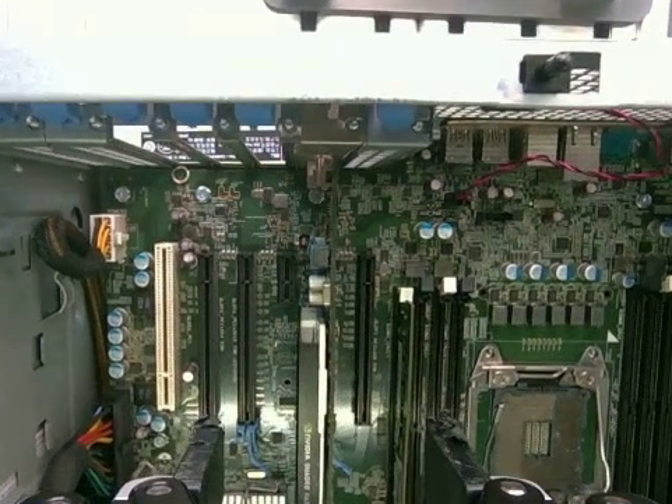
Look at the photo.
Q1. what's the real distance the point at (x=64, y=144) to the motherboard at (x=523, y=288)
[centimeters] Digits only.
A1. 22.9

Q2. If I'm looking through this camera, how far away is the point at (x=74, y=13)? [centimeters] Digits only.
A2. 28.9

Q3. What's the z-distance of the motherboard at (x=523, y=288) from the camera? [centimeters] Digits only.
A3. 29.5

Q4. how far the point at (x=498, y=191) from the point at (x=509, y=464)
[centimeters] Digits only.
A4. 14.7

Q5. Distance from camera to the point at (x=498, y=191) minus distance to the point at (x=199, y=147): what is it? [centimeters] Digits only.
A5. 8.3

